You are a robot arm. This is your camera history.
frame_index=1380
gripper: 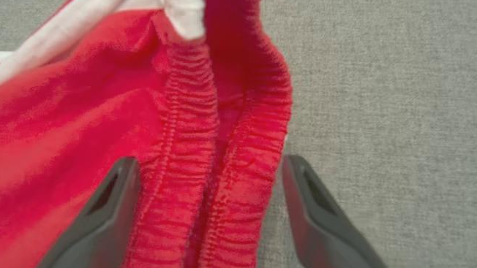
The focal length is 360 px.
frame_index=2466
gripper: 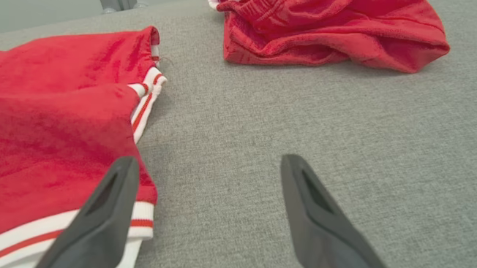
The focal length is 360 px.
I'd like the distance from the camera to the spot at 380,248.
6.7 inches
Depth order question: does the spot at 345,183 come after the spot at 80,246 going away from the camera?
yes
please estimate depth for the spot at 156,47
11.3 inches
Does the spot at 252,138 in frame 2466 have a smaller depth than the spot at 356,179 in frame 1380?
no
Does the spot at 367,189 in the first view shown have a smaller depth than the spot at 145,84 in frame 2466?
yes
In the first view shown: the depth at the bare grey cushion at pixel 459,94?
6.6 inches
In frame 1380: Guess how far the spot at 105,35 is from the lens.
4.5 inches
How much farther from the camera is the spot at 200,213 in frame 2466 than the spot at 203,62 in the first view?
3.3 inches
